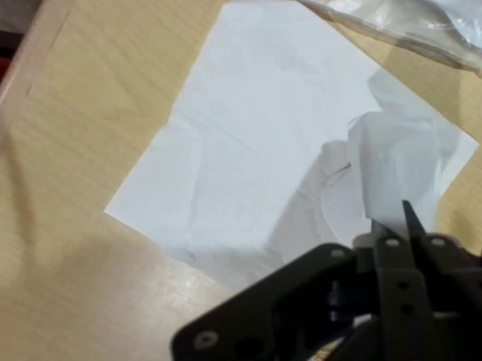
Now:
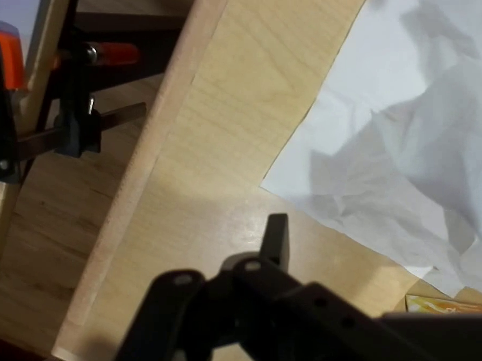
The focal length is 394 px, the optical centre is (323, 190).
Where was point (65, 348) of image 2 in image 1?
out of view
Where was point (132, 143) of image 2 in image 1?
hidden
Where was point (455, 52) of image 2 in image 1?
[307, 85]
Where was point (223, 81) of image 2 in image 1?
[63, 94]
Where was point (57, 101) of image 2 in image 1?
out of view
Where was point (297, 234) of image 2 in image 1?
[146, 266]
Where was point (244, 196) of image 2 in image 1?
[85, 221]
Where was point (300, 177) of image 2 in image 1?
[148, 203]
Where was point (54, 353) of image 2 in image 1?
out of view
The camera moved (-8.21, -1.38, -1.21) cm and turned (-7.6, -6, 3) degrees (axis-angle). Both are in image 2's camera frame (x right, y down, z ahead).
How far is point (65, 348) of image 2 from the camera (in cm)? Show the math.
Same point in image 1: out of view, so can't triangulate
Depth ≈ 40.6 cm
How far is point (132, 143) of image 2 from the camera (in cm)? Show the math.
Same point in image 1: hidden, so can't triangulate
Depth ≈ 113.7 cm
